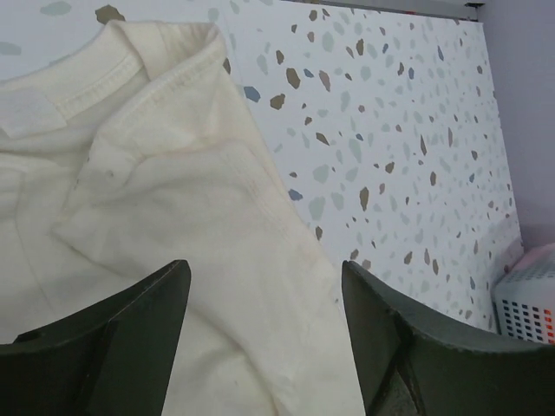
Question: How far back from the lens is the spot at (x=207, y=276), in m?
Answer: 0.241 m from the camera.

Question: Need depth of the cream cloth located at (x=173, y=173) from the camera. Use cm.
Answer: The camera is 23.0 cm from the cream cloth located at (x=173, y=173).

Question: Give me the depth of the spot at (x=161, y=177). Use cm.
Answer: Close to 22.5 cm.

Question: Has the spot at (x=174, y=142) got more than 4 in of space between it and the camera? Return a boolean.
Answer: True

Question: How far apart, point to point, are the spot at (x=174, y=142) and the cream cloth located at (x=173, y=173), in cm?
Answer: Around 2.2 cm.

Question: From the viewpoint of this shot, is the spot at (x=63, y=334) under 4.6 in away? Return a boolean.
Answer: True

